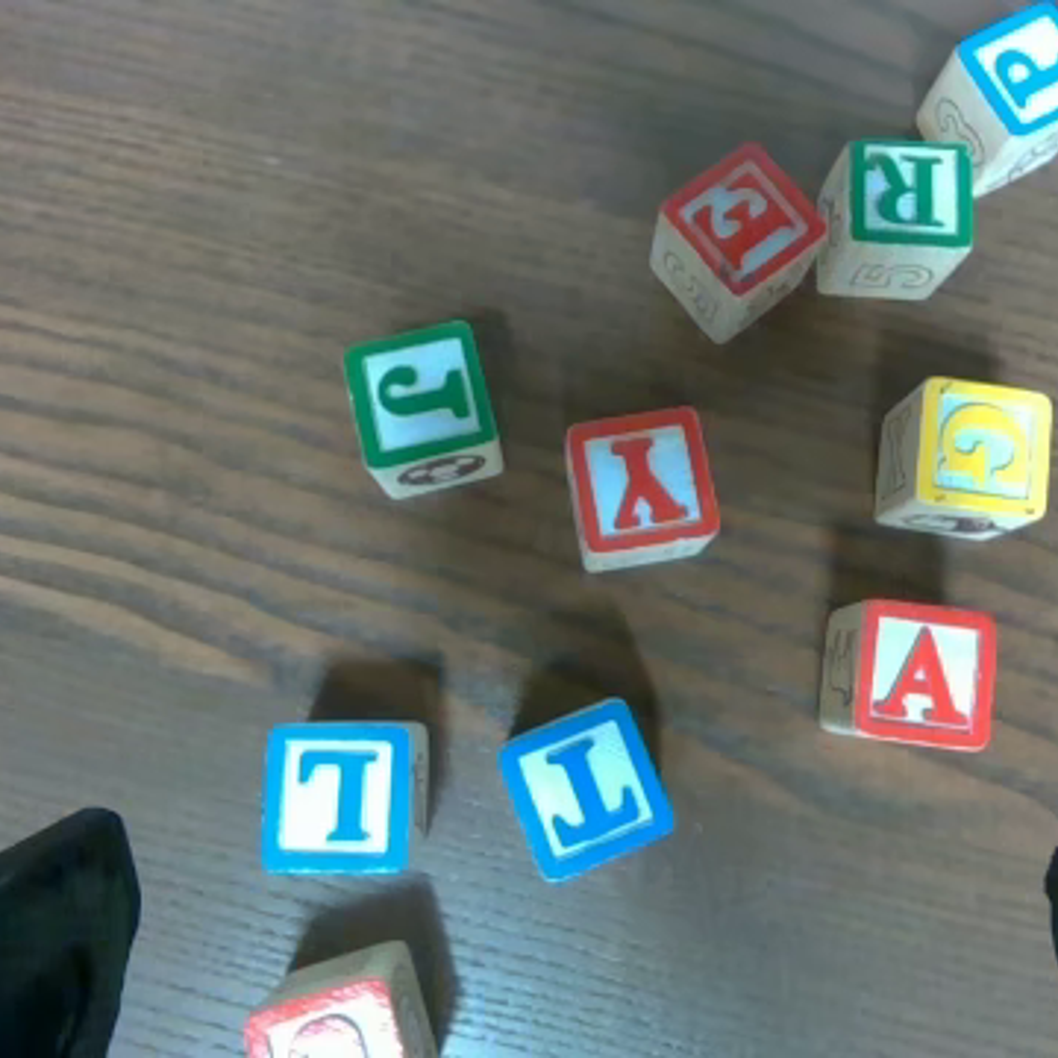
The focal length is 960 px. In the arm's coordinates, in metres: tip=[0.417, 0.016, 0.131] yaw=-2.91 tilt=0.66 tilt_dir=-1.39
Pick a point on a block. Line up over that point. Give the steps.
Block: pixel (739, 239)
Where the gripper would land: (555, 793)
Offset right in the image ~ 0.040 m
Offset up in the image ~ 0.126 m
Image right, in the arm's axes = (cos(yaw), sin(yaw)) = (cos(-2.91), sin(-2.91)) = (-0.973, -0.230)
Image up, in the arm's axes = (-sin(yaw), cos(yaw)) = (0.230, -0.973)
Move = offset right * image right + offset up * image up = 0.040 * (-0.973, -0.230) + 0.126 * (0.230, -0.973) = (-0.010, -0.132) m
Goal = tip + move = (0.417, 0.016) + (-0.010, -0.132) = (0.407, -0.116) m
Length of the move = sqrt((-0.010)**2 + (-0.132)**2) = 0.132 m
Lined up before moving (within 0.02 m)? 0.132 >= 0.02, so no
